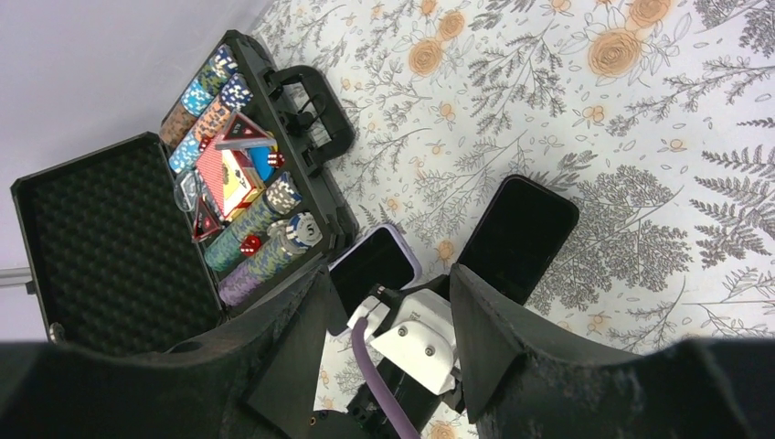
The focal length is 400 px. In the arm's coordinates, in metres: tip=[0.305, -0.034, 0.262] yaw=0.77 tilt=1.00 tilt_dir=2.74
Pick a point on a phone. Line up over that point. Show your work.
Phone: pixel (528, 221)
Spot straight below the gripper: (533, 245)
Offset right in the image ≈ -0.004 m
Offset up in the image ≈ 0.022 m
Image right, in the arm's axes = (cos(yaw), sin(yaw)) = (cos(0.77), sin(0.77)) = (0.718, 0.696)
Image up, in the arm's axes = (-sin(yaw), cos(yaw)) = (-0.696, 0.718)
Move = offset right × image right + offset up × image up = -0.004 × (0.718, 0.696) + 0.022 × (-0.696, 0.718) = (-0.018, 0.013) m
Target = tip + move = (0.305, -0.034) + (-0.018, 0.013) = (0.287, -0.021) m
Length of the move = √((-0.018)² + 0.013²) = 0.022 m
Lined up before the move (within 0.02 m)? 0.022 ≥ 0.02, so no
